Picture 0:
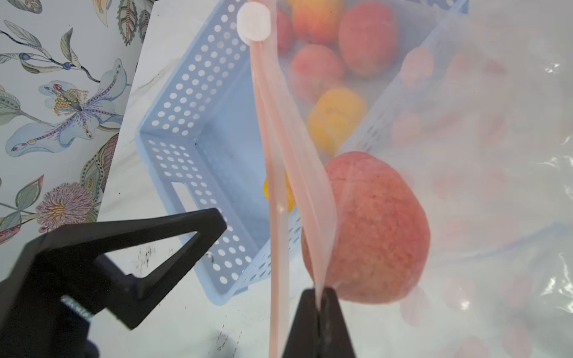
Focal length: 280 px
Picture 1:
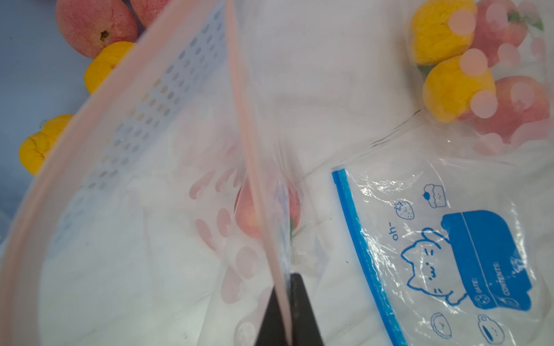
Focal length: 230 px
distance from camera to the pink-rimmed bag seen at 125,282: 248 millimeters.
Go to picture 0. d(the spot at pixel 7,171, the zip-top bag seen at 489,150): 707 millimeters.
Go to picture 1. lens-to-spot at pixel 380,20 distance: 269 millimeters.
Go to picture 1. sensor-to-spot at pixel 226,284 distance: 249 millimeters.
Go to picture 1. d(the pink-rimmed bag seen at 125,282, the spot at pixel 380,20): 397 millimeters.
